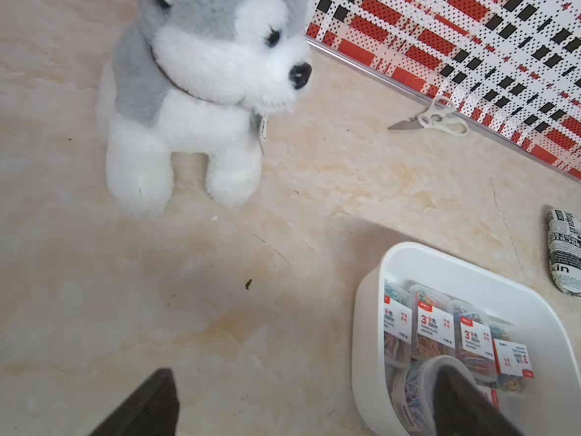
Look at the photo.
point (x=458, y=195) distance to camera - 49 centimeters
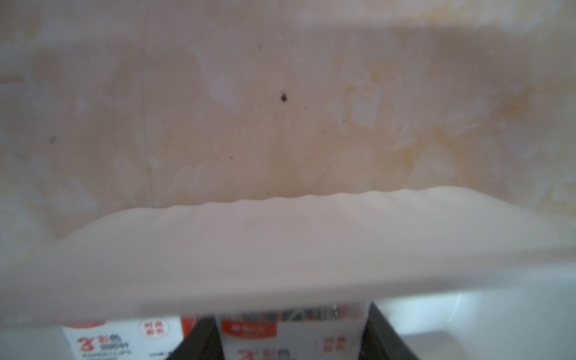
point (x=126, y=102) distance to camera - 9 centimeters
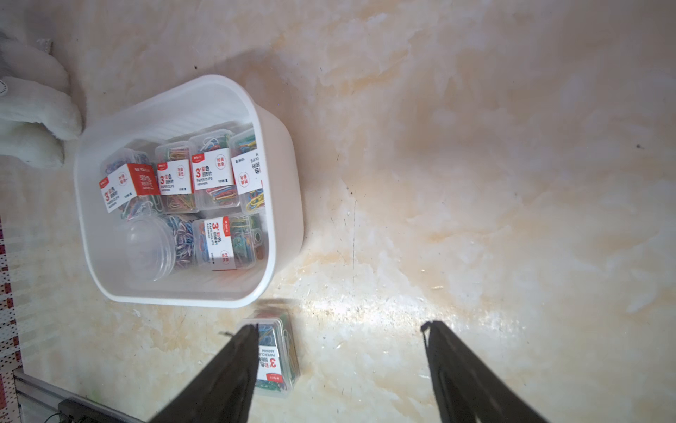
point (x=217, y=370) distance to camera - 7 centimeters
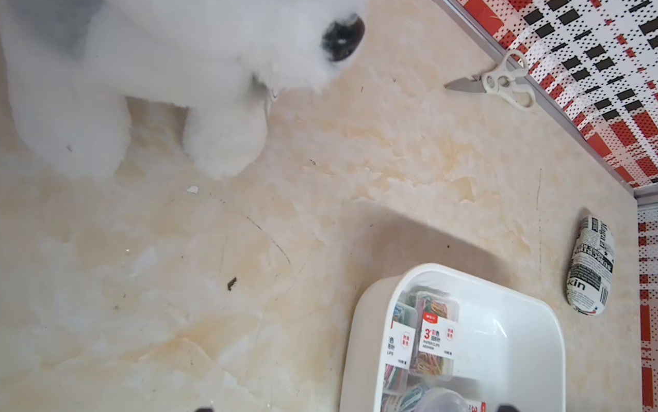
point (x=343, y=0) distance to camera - 12 centimeters
